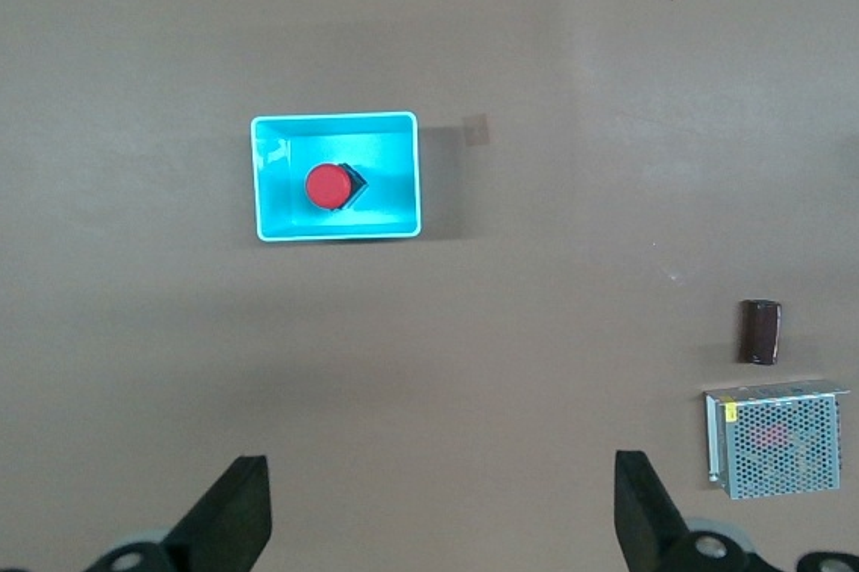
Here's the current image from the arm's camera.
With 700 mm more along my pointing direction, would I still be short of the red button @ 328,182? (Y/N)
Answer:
N
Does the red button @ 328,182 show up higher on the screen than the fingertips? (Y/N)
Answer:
Y
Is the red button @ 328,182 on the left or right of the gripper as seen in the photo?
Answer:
Left
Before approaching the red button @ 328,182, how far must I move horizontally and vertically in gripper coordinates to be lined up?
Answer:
Left by 121 mm, up by 86 mm
